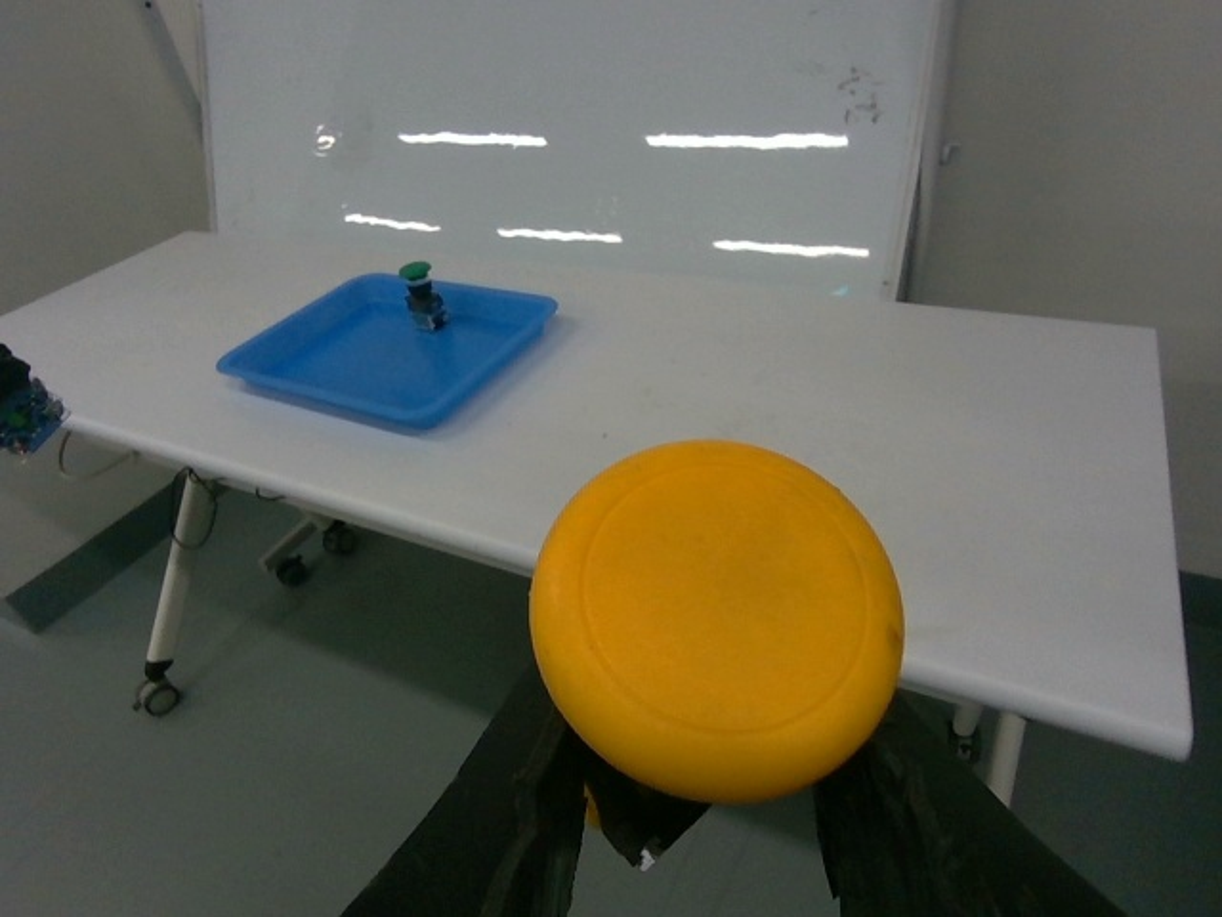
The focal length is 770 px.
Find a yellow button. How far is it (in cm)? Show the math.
Position in the image: (715, 616)
Endpoints: (591, 480), (841, 761)
Size in the image = √((841 - 591)² + (761 - 480)²) = 376 px
Physical size ≈ 3.7 cm
Depth = focal length × physical size / size in the image = 770 × 3.7 / 376 = 7.6 cm
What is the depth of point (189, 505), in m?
1.375
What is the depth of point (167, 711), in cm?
141.1
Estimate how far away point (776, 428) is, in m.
0.687
